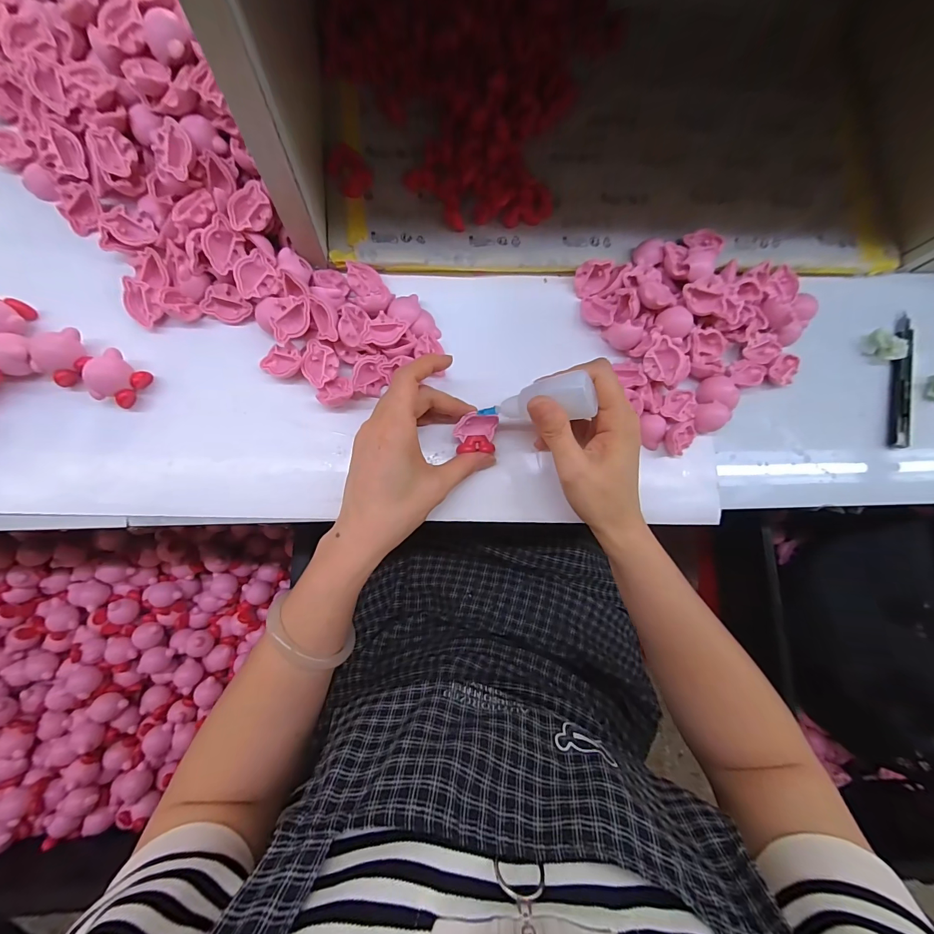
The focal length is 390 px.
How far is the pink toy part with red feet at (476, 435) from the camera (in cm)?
31.5
